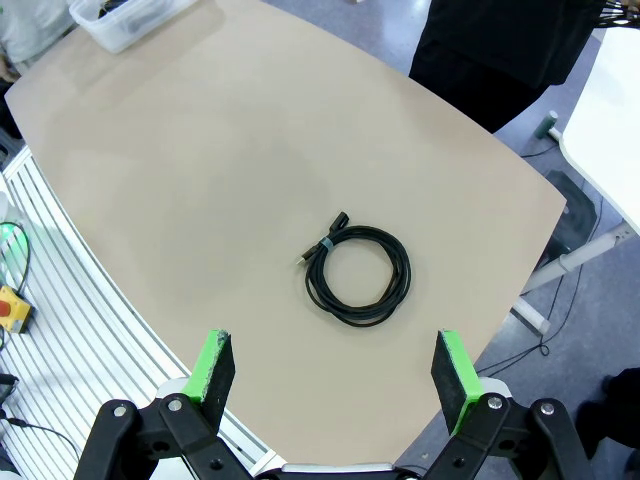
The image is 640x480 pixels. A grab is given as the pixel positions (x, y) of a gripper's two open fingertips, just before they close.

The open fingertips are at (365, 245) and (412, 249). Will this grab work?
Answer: No

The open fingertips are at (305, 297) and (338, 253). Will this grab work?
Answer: No

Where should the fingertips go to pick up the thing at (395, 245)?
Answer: [[341, 258], [363, 215]]

